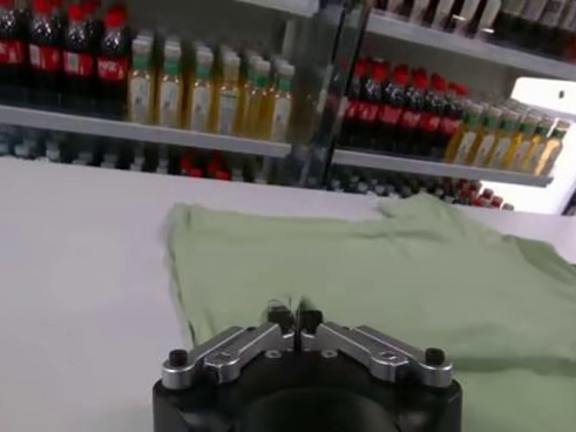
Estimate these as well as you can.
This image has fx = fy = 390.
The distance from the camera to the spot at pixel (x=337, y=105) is 958 mm.
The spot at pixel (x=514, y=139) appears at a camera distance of 1291 mm.
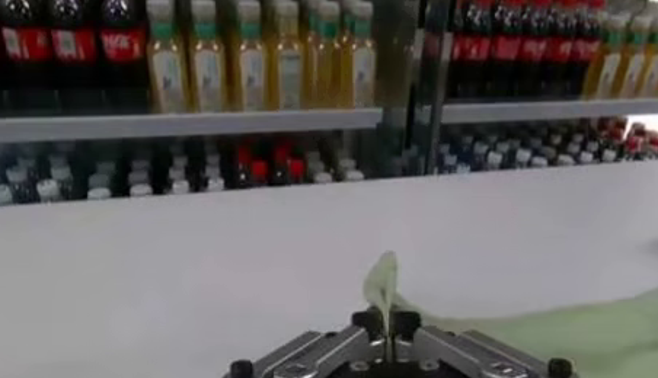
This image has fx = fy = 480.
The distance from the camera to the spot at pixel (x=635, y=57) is 1103 mm.
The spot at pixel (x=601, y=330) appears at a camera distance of 306 mm.
